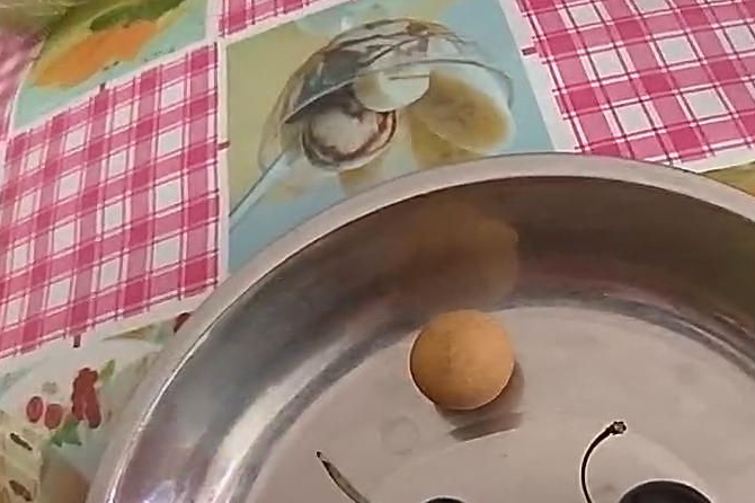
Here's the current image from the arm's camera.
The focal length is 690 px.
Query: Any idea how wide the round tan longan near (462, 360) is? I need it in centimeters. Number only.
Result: 3
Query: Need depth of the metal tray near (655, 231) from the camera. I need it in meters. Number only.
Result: 0.17
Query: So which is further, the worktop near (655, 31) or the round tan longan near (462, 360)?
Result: worktop
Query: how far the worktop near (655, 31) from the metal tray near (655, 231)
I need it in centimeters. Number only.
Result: 10
